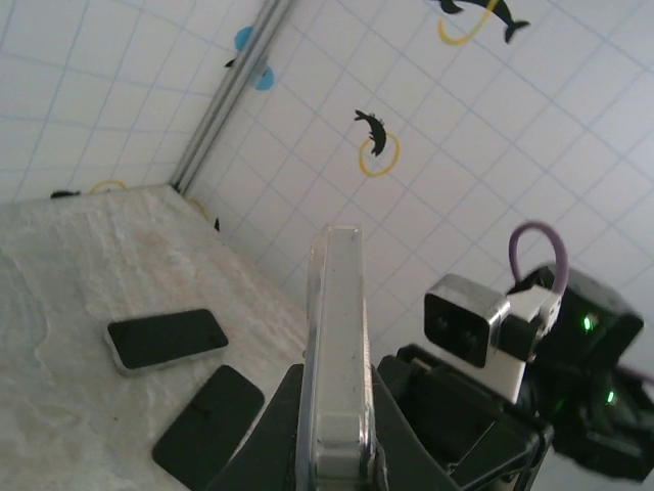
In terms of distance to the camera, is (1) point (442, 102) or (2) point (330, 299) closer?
(2) point (330, 299)

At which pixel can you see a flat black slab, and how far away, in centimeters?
[209, 425], 44.6 centimeters

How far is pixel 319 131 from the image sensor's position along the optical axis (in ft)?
2.366

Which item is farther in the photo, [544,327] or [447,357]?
[447,357]

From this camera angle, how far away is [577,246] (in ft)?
2.049

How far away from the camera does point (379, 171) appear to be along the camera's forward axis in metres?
0.702

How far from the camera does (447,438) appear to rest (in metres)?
0.235

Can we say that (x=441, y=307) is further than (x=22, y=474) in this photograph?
No

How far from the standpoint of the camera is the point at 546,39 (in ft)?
1.884

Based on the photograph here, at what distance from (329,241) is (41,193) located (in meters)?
0.639

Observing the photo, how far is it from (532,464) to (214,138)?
29.03 inches

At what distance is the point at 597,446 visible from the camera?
275 mm

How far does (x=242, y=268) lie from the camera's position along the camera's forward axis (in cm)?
72.1

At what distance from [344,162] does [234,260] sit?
26.6 cm

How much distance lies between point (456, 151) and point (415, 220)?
132mm

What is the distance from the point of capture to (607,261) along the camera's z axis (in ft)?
2.020

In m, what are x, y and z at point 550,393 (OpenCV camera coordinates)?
(0.164, 0.106, 0.290)

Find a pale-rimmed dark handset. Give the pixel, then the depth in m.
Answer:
(167, 340), 0.492 m

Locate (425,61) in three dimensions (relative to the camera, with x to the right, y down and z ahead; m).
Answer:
(0.159, -0.295, 0.635)
